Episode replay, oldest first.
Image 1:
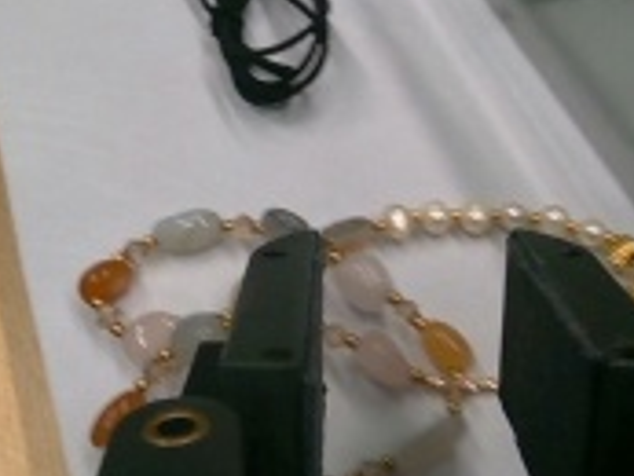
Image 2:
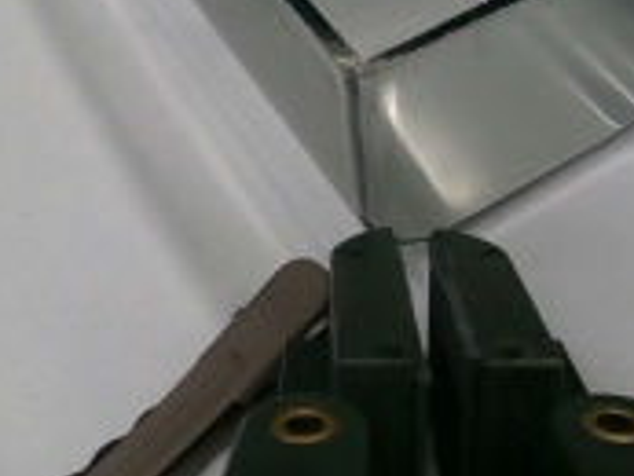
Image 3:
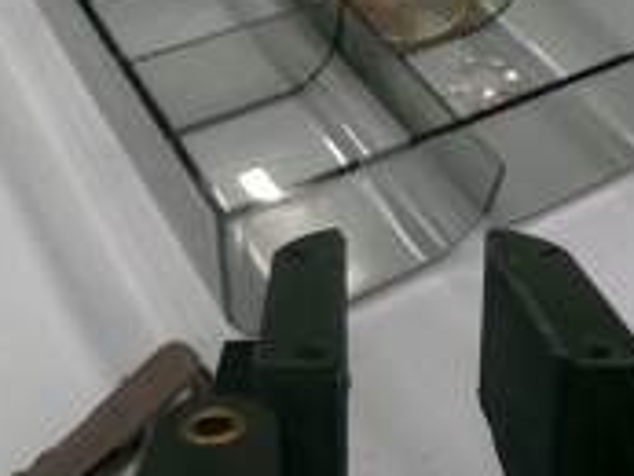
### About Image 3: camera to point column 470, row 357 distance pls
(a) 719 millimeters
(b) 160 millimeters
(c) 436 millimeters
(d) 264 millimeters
b

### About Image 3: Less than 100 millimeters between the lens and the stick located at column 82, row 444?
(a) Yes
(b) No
b

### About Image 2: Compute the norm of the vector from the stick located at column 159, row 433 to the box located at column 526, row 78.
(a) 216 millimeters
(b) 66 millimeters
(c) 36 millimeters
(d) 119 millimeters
b

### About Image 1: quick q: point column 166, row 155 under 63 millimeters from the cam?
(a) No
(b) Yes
a

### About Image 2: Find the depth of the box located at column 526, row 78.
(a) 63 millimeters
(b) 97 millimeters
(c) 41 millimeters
b

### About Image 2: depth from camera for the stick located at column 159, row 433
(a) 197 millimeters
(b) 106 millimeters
b

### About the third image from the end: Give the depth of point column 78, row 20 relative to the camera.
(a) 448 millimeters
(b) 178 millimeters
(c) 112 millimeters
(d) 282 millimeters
b

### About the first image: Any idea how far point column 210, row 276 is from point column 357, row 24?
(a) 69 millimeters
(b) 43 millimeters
a

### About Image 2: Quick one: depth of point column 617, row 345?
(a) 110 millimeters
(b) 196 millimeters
a

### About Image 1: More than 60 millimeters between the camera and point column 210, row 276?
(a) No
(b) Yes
b

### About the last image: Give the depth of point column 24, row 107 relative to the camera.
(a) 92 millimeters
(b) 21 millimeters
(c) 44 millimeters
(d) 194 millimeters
d

